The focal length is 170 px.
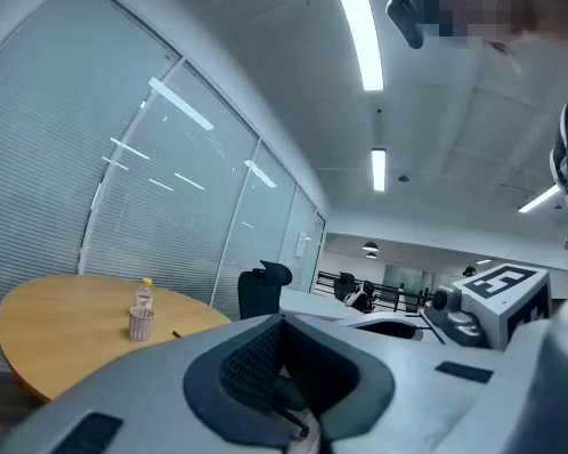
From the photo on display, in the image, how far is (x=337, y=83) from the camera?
6.477ft

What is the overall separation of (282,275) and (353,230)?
11.337 feet

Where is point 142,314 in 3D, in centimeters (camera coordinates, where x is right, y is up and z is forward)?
(-51.0, -31.0, 47.2)

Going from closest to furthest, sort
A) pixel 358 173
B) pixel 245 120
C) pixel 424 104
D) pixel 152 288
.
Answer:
pixel 152 288 < pixel 245 120 < pixel 424 104 < pixel 358 173

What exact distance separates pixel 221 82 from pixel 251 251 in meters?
1.794

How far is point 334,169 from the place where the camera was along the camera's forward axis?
11.940 ft

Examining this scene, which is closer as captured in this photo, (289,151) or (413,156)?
(289,151)

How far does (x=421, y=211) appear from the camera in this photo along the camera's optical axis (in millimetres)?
3671

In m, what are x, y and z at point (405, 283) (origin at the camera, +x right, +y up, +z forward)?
(4.280, -1.964, 5.169)

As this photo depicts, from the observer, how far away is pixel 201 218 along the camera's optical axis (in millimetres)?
1397

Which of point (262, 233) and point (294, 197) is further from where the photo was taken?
point (294, 197)

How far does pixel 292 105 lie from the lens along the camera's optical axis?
2341 mm

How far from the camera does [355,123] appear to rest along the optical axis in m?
2.530

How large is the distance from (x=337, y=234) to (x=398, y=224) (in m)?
1.583

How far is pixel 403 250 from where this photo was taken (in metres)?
4.588

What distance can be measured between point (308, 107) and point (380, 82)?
1477 millimetres

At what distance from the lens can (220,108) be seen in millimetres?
1374

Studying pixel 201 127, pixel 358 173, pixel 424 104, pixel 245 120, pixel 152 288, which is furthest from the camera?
pixel 358 173

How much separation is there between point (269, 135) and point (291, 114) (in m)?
0.723

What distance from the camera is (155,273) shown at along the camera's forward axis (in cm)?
108.5

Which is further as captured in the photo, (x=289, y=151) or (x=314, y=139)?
(x=314, y=139)

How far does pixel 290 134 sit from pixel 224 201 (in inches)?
59.85

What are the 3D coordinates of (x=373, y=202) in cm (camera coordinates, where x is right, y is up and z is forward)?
(230.6, 64.3, 414.7)
